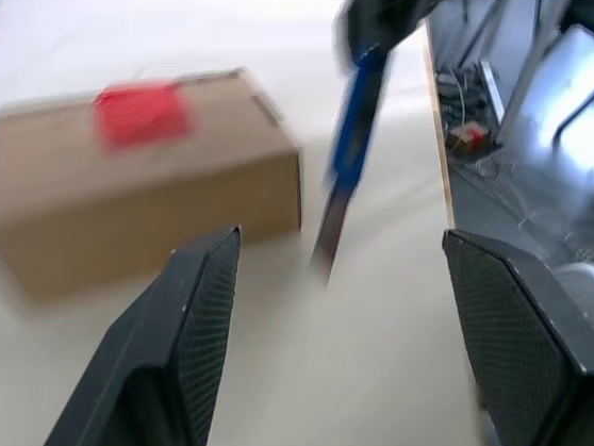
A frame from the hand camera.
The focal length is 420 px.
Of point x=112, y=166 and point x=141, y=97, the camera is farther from point x=141, y=97.
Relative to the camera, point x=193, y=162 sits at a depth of 20.6cm.
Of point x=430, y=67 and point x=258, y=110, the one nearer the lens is point x=258, y=110.
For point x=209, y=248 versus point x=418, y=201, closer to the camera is point x=209, y=248.
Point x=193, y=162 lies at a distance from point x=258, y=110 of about 5.8cm.
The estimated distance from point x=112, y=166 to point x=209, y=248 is 14.6cm.
